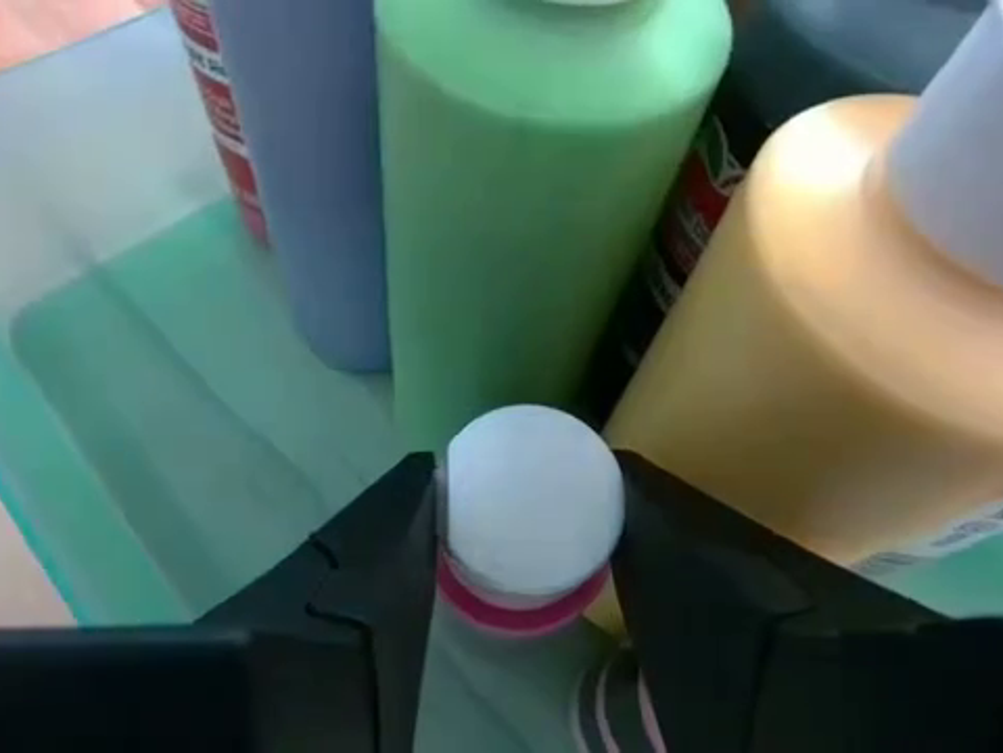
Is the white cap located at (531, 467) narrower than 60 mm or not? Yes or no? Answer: Yes
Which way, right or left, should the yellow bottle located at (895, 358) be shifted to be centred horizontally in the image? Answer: Left
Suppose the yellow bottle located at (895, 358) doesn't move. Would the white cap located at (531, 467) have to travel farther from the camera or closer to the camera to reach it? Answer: Closer
